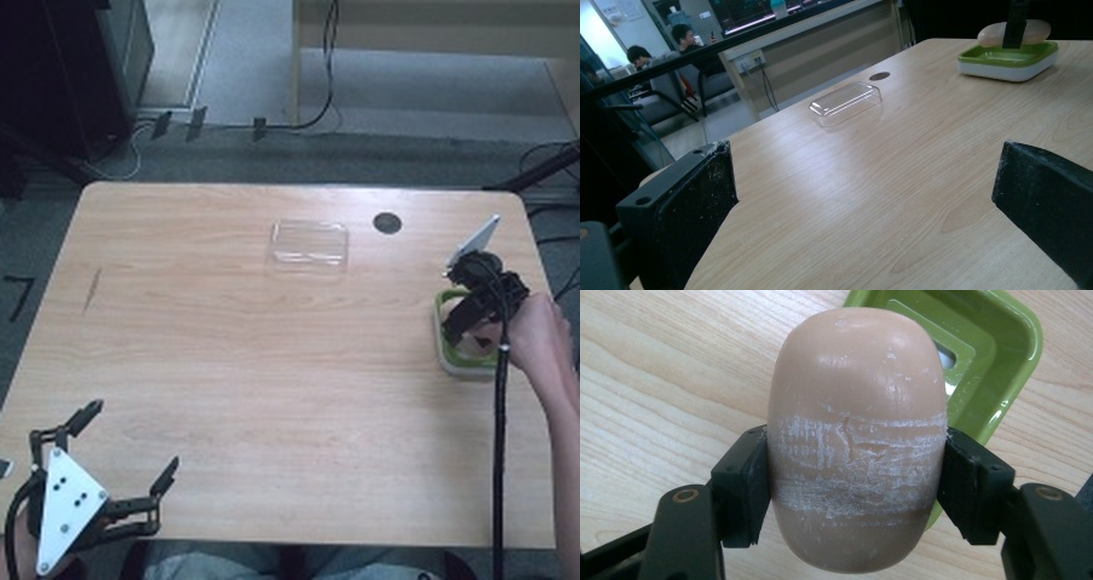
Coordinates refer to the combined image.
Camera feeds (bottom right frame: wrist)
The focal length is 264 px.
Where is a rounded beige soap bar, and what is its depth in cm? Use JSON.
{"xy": [857, 435], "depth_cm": 6.9}
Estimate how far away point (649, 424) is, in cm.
15.4
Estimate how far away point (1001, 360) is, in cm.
13.7
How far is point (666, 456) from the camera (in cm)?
15.8
